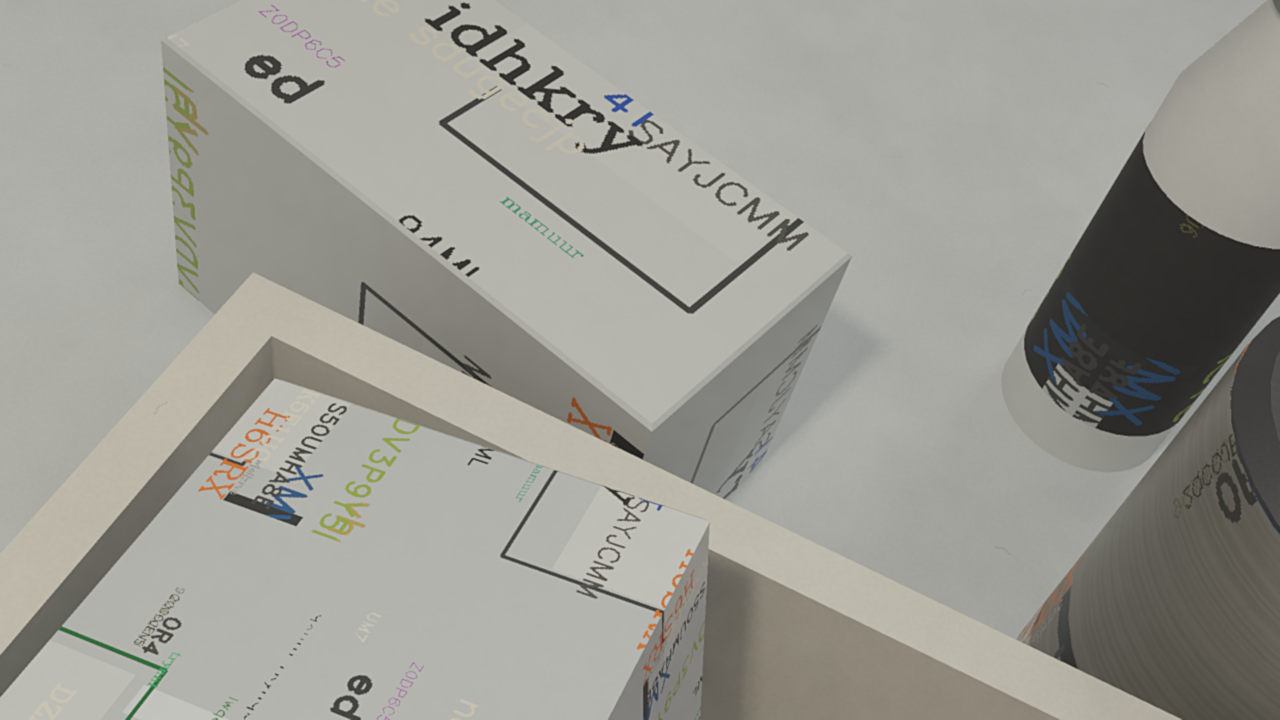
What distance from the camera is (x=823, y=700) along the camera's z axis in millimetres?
257

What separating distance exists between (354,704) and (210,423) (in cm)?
7.8

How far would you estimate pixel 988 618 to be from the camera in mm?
333

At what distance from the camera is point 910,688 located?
24.4cm

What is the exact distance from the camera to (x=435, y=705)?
0.179 meters

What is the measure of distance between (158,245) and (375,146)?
0.095 m

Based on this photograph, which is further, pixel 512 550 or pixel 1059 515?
pixel 1059 515

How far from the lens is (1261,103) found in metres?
0.287

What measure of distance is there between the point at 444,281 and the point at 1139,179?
148 millimetres

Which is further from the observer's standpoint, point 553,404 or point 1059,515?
point 1059,515

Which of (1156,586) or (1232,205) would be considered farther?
(1232,205)

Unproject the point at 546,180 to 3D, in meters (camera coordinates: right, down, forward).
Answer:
(-0.018, -0.034, 0.287)

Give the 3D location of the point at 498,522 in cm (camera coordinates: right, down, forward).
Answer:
(-1.9, 2.1, 19.9)

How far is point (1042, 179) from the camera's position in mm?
429

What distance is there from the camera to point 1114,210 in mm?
325

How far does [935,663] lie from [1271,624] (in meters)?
0.051

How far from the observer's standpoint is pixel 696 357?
0.267m

